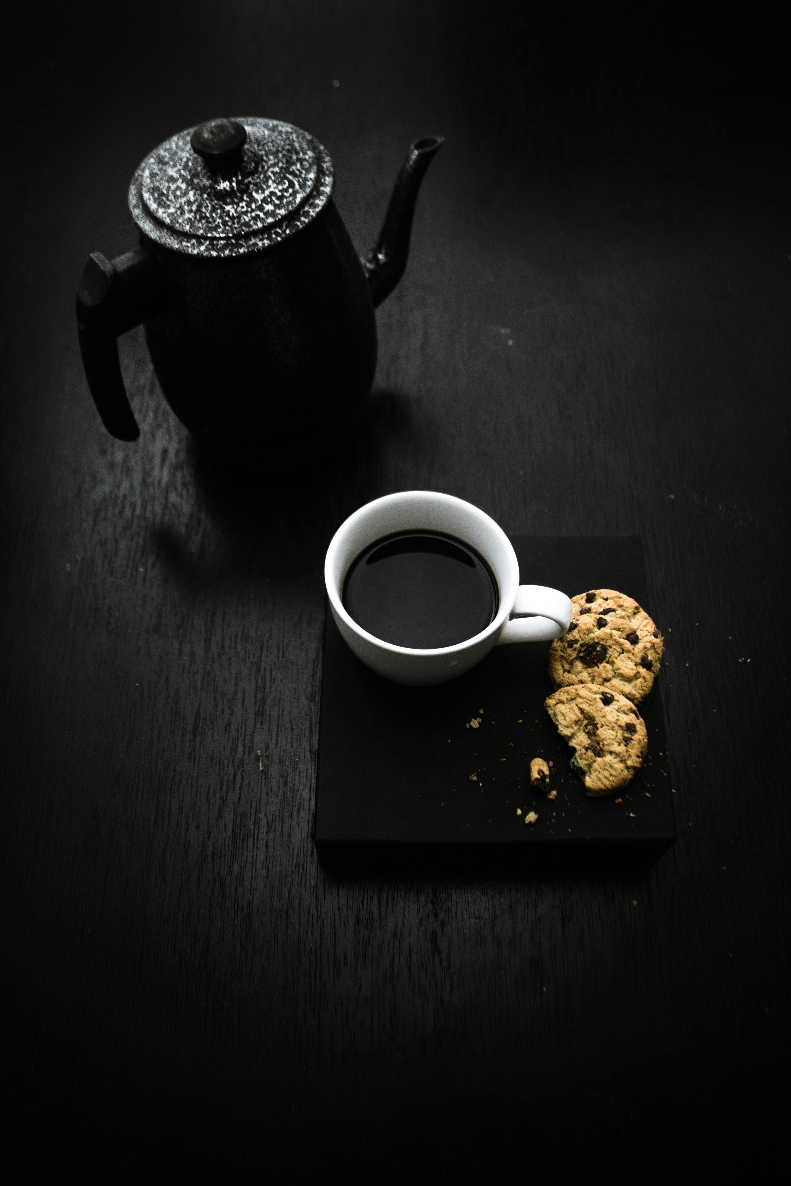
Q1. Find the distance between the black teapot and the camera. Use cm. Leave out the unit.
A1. 49.8

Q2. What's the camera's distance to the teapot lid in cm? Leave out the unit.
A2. 49.0

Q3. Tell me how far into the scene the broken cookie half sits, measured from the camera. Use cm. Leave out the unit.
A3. 48.1

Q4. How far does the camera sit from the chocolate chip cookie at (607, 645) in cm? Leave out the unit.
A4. 50.5

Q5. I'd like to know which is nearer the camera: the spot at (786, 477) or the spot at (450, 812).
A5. spot at (450, 812)

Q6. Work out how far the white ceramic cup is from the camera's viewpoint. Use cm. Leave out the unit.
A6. 49.9

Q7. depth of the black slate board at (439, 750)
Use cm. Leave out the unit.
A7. 49.3

